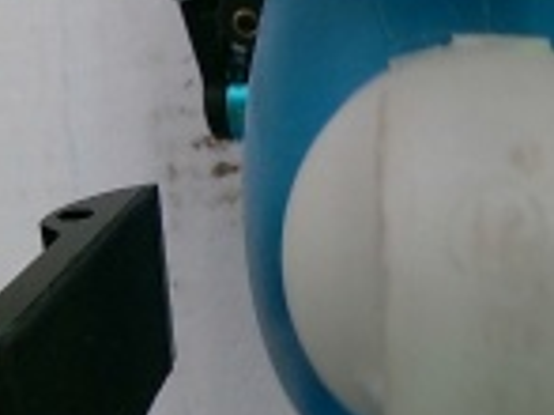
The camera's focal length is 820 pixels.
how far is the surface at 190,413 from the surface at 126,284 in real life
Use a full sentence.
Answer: A string stretched from the surface at 126,284 to the surface at 190,413 would measure 24.4 cm.
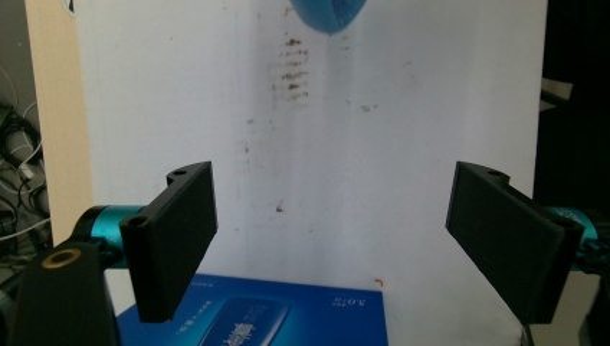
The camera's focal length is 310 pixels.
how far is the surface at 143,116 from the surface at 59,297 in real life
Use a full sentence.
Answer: A string stretched from the surface at 59,297 to the surface at 143,116 would measure 35.9 cm.
